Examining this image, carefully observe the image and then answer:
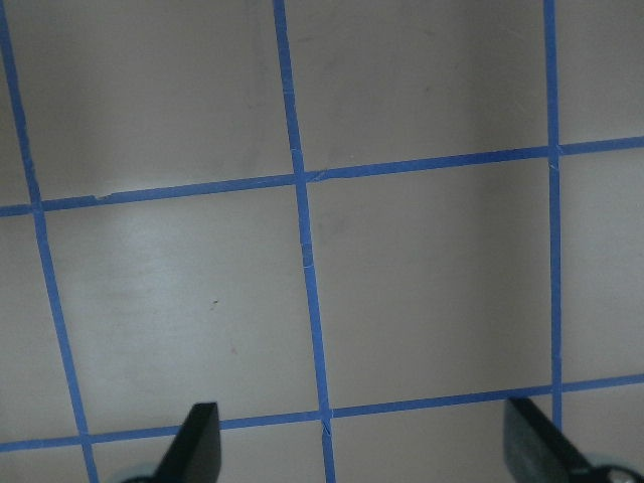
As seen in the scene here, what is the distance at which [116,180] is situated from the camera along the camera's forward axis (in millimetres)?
438

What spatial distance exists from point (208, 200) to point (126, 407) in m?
0.230

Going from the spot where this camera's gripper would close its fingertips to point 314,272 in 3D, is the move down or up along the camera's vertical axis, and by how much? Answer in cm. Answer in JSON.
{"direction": "up", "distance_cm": 2.8}

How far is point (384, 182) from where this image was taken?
1.458 feet

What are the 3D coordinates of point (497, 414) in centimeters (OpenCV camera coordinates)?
(18.1, 18.0, 48.8)

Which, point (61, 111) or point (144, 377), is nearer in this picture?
point (61, 111)

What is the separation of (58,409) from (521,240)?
0.494 m

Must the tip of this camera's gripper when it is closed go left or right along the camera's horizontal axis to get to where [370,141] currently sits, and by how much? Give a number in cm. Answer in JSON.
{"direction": "right", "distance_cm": 3.2}

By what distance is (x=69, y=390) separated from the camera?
0.473m

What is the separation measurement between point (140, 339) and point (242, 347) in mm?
101

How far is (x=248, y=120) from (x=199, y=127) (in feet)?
0.148

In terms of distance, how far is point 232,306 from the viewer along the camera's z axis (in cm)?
46.2

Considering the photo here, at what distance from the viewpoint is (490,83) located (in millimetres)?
431

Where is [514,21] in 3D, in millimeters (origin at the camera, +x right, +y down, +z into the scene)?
(172, -199, 422)

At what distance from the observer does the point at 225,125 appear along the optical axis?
432 mm

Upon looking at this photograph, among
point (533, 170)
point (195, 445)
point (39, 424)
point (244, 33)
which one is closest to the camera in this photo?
point (195, 445)

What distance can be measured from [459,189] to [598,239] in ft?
0.487

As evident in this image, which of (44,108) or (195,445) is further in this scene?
(44,108)

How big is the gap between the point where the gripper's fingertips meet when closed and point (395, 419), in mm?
356

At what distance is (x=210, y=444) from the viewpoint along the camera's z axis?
0.443 feet

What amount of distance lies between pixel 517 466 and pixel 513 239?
0.353m

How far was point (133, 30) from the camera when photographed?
0.415 metres

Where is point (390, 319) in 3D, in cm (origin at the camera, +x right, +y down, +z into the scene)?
(6.7, 7.8, 46.8)

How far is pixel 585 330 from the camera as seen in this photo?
1.556 ft

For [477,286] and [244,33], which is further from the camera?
[477,286]

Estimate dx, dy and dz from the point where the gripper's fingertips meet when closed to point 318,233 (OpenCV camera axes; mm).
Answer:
(-17, -65, 291)

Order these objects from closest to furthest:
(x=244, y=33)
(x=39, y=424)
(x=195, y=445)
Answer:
(x=195, y=445) < (x=244, y=33) < (x=39, y=424)
